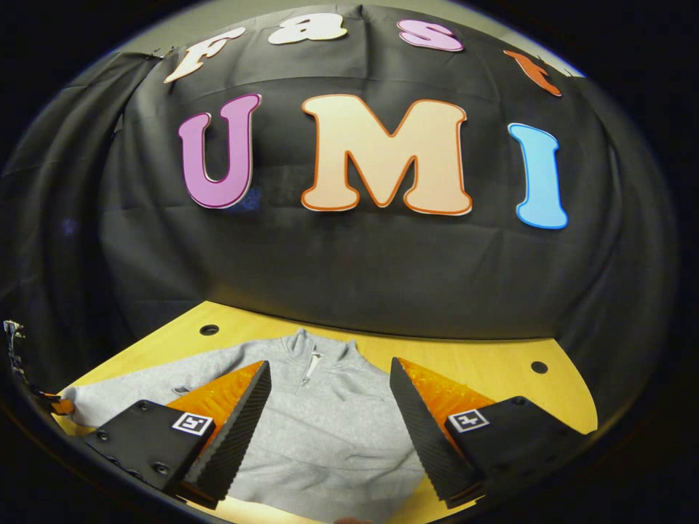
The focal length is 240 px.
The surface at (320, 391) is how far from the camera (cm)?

36.0 centimetres

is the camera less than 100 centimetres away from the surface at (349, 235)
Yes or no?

yes

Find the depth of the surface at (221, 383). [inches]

3.9 inches

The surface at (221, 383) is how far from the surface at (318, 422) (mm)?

275 millimetres

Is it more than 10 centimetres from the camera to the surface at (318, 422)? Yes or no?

yes

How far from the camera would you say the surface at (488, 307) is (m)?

0.498 metres

